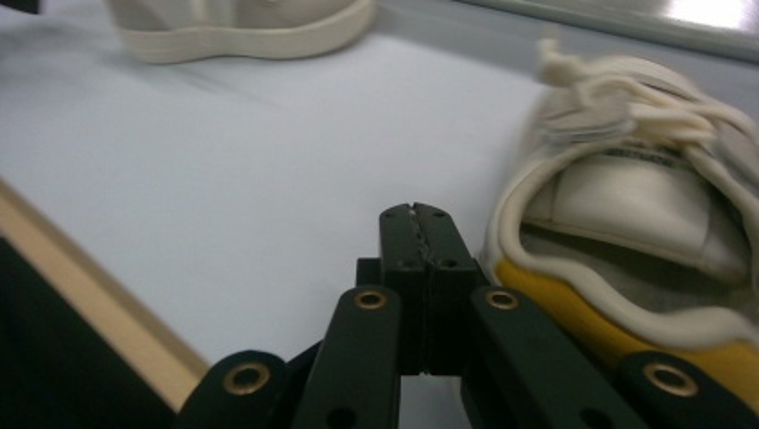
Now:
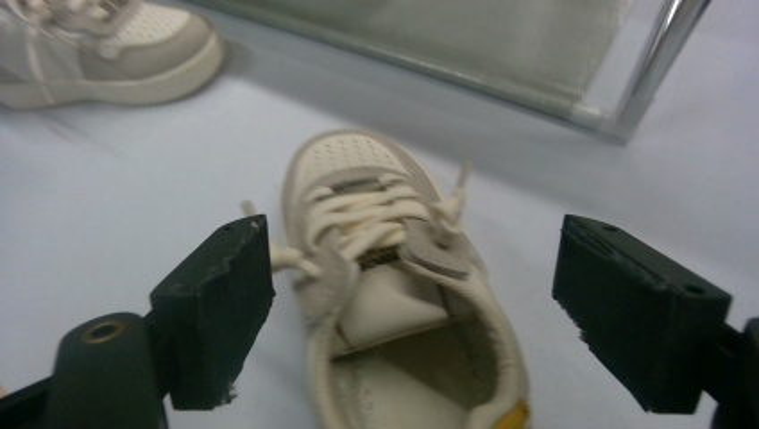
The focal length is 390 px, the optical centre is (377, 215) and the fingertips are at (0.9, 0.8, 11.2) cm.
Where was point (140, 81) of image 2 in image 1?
[295, 29]
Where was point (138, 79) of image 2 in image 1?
[293, 27]
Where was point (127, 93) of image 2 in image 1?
[276, 44]
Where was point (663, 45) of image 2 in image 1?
out of view
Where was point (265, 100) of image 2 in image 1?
[426, 56]
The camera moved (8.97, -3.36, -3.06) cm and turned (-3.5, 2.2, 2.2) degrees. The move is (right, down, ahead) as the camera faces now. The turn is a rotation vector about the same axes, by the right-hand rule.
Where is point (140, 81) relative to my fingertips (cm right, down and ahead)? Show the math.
Same point in image 1: (295, 29)
Lens distortion: small
Corrected for the turn = (295, 29) rotated by (3.5, -2.2, -2.2) degrees = (268, 1)
Disparity in x = 268 - 140 = 128 px
Pixels from centre = 268 - 377 = -109 px
Depth = (focal length * move right - pixels from centre * move ahead) / disparity = (390 * 8.97 - (-109) * (-3.06)) / 128 = (3498.3 - 333.54) / 128 = 3164.76 / 128 = 24.7 cm
Right of the camera ~ -15.2 cm
Down from the camera ~ -8.7 cm
Offset = (right, down, depth) - fingertips = (-15.2, -8.7, 24.7) - (0.9, 0.8, 11.2) = (-16.1, -9.5, 13.5) cm
Between the fingers? no
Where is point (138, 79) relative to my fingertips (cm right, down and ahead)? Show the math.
Same point in image 1: (293, 27)
Lens distortion: small
Corrected for the turn = (293, 27) rotated by (3.5, -2.2, -2.2) degrees = (266, -1)
Disparity in x = 266 - 138 = 128 px
Pixels from centre = 266 - 377 = -111 px
Depth = (focal length * move right - pixels from centre * move ahead) / disparity = (390 * 8.97 - (-111) * (-3.06)) / 128 = (3498.3 - 339.66) / 128 = 3158.64 / 128 = 24.7 cm
Right of the camera ~ -15.3 cm
Down from the camera ~ -8.7 cm
Offset = (right, down, depth) - fingertips = (-15.3, -8.7, 24.7) - (0.9, 0.8, 11.2) = (-16.2, -9.5, 13.5) cm
Between the fingers? no
